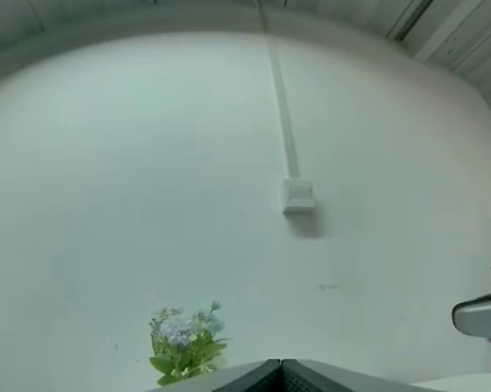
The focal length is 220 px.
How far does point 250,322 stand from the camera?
46.4cm

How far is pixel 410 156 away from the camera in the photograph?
748mm

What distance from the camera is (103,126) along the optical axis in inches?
26.09

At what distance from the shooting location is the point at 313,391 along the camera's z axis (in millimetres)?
60

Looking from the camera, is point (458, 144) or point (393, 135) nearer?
point (393, 135)

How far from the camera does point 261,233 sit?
0.561 metres

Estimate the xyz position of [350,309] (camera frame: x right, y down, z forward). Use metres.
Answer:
(0.289, 0.302, 0.492)

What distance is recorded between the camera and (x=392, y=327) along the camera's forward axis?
1.547 feet

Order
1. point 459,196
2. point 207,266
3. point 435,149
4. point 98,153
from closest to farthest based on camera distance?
1. point 207,266
2. point 98,153
3. point 459,196
4. point 435,149

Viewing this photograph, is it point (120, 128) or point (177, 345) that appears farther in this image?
point (120, 128)

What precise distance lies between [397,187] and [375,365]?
0.605 meters

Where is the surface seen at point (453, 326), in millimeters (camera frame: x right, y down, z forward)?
(755, 429, 475)

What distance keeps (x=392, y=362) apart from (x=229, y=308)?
1.731 feet

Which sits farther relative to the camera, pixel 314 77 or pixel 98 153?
pixel 314 77

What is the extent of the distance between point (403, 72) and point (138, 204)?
1.454 metres

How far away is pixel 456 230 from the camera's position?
2.108 ft

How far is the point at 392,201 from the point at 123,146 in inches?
34.21

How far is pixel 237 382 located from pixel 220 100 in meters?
0.775

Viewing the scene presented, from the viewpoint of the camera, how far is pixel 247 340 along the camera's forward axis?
44.4 centimetres

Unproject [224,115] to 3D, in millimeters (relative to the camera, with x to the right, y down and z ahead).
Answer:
(-68, -257, 708)

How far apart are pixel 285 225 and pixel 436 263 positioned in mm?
591

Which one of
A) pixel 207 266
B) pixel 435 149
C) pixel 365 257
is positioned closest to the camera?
pixel 207 266

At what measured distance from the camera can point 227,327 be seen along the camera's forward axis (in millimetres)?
455
